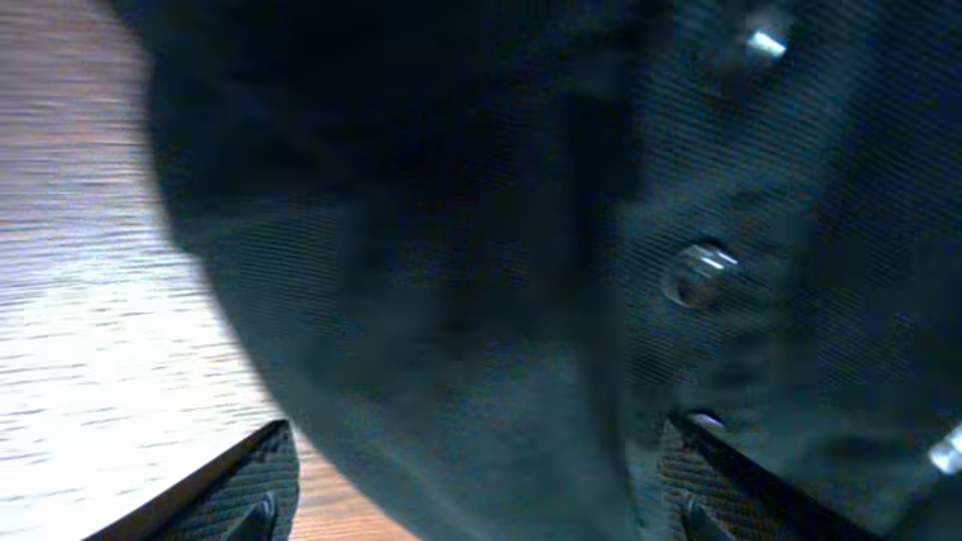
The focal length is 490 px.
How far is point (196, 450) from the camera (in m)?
0.132
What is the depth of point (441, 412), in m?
0.123
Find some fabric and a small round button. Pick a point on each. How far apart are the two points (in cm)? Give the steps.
Fabric: at (448, 167), depth ≈ 9.5 cm
Small round button: at (702, 265), depth ≈ 10.6 cm
Difference in the image plane ≈ 5.8 cm
Depth difference = 10.6 − 9.5 = 1.1 cm
Straight-line distance = √(difference in the image plane² + depth difference²) = √(5.8² + 1.1²) = 5.9 cm
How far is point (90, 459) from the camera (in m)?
0.129
